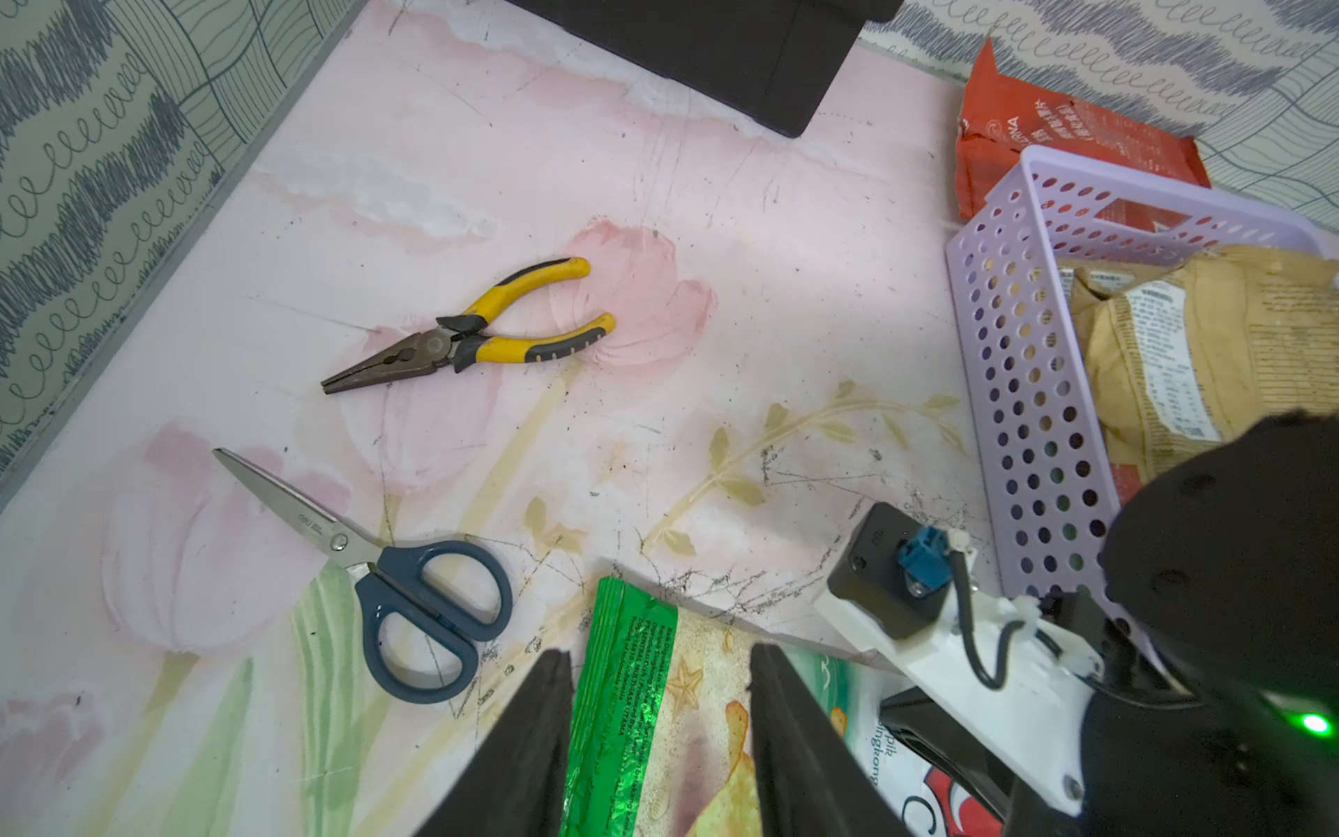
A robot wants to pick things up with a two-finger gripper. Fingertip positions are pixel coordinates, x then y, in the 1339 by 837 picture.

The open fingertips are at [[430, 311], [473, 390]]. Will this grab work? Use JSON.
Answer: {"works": true}

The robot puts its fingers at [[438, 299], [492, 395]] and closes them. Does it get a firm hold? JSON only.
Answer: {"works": true}

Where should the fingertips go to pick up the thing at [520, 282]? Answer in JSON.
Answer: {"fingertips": [[456, 300], [491, 387]]}

